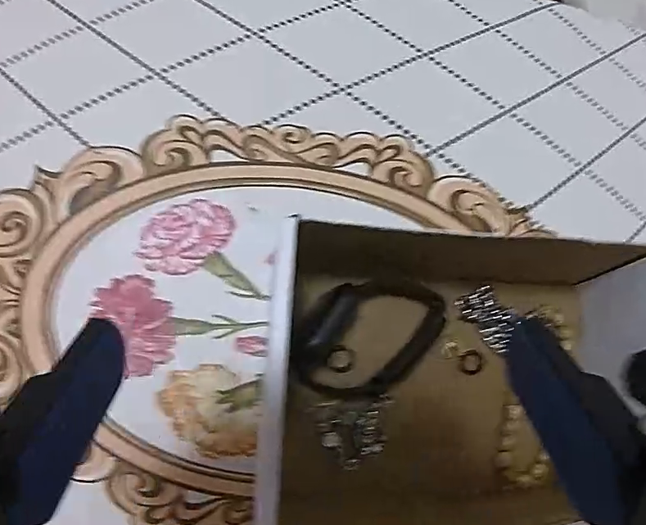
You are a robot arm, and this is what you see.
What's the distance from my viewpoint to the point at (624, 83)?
It's about 0.317 m away.

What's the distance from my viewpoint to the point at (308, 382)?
It's about 0.229 m away.

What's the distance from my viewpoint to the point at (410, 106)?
It's about 0.278 m away.

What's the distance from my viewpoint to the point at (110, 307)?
It's about 0.227 m away.

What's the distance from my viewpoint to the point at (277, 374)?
It's about 0.164 m away.

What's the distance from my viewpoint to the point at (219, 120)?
It's about 0.257 m away.

